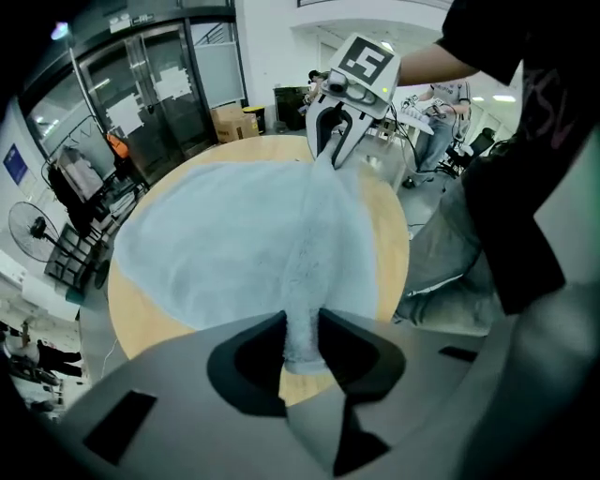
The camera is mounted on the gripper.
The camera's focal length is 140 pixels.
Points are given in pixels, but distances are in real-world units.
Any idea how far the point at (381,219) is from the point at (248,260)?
175 mm
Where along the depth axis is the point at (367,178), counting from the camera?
231 mm
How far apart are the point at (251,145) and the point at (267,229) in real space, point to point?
341 mm
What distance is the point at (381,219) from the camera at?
178 mm
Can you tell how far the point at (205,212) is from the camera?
202 mm
